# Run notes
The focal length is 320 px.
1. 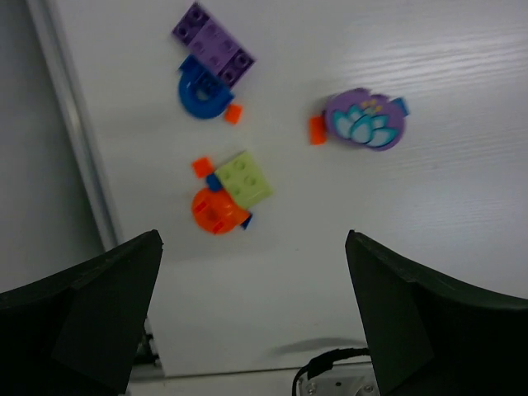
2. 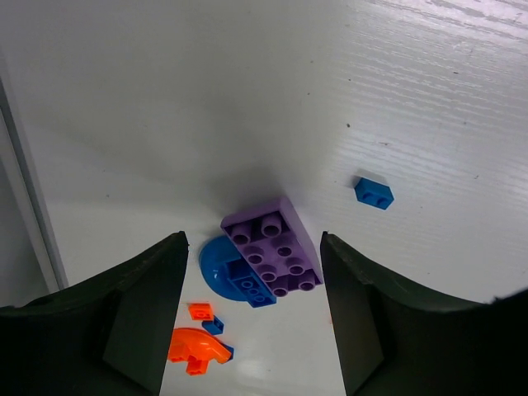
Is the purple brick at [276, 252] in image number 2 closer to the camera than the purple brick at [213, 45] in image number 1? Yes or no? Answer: Yes.
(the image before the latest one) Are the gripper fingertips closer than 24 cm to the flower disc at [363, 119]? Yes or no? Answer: Yes.
